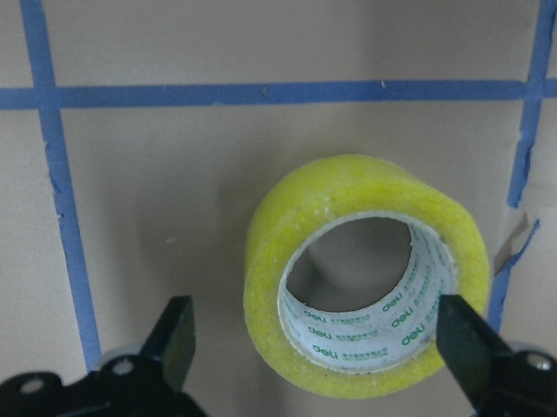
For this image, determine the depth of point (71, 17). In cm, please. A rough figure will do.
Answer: Around 18 cm.
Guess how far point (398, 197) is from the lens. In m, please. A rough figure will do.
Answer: Around 0.17 m.
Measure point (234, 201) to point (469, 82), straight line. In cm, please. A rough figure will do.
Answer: Around 13 cm.
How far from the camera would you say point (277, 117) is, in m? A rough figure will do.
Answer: Around 0.20 m.
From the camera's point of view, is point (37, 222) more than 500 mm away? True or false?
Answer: False.
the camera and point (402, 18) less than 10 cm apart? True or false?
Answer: False.
